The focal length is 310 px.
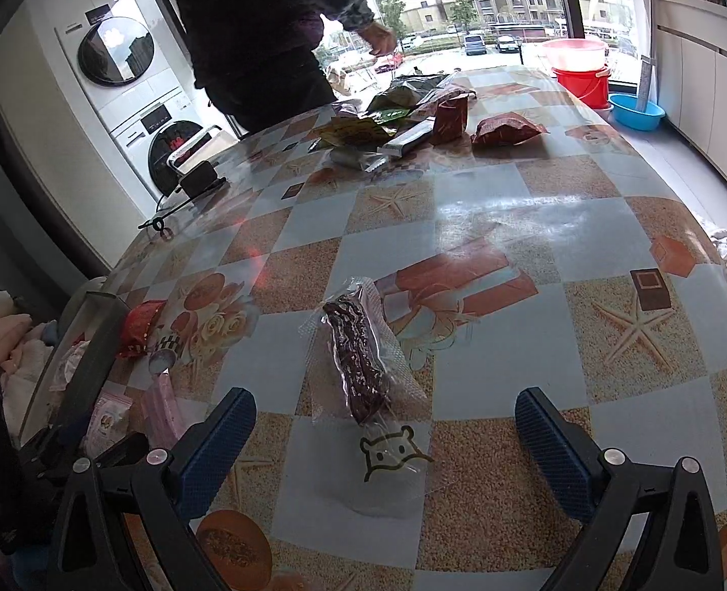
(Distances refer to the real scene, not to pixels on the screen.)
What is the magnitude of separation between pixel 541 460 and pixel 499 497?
0.023 meters

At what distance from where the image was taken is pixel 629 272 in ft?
0.381

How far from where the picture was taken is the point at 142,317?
0.240 meters

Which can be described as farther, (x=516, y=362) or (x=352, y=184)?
(x=352, y=184)

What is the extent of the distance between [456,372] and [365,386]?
0.039 m

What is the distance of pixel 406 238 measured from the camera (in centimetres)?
19.2

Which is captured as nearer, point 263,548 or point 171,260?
point 263,548

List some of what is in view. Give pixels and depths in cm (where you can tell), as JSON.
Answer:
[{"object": "person", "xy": [259, 30]}, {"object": "clear-wrapped dark sausage snack", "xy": [358, 359]}, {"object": "patterned table", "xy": [533, 238], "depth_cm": 15.5}]

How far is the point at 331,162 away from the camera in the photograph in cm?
31.9

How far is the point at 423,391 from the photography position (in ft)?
0.417

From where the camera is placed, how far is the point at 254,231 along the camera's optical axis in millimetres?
280

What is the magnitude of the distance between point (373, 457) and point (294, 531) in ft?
0.164

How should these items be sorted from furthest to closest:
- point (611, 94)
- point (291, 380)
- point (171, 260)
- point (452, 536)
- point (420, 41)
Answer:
point (420, 41), point (611, 94), point (171, 260), point (291, 380), point (452, 536)

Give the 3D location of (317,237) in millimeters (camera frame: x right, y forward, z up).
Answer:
(-35, 231, 43)

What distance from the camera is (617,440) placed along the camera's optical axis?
0.258ft

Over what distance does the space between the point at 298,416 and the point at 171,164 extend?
1352 mm

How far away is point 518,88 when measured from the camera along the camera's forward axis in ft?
1.026

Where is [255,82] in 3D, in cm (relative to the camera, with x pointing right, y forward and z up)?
(-25.0, 55.1, 47.4)
